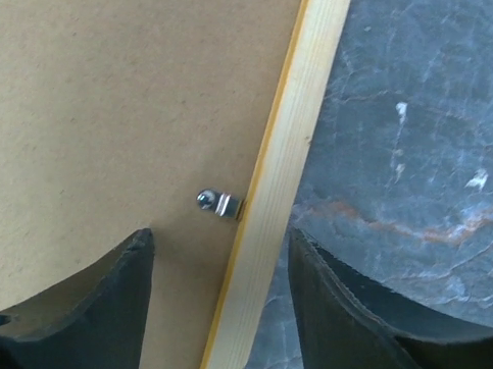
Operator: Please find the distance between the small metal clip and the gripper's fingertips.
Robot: 0.019 metres
